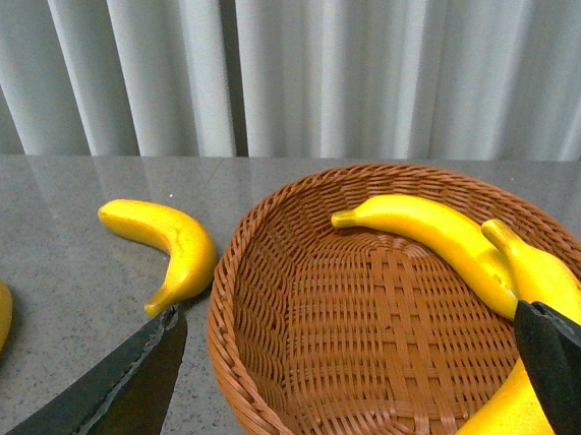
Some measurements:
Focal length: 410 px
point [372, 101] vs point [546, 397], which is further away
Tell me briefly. Between point [546, 397] and point [372, 101], the one that lies farther from the camera is point [372, 101].
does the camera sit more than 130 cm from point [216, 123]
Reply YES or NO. NO
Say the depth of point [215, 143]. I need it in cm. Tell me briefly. Point [215, 143] lies at roughly 64.7 cm from the camera.
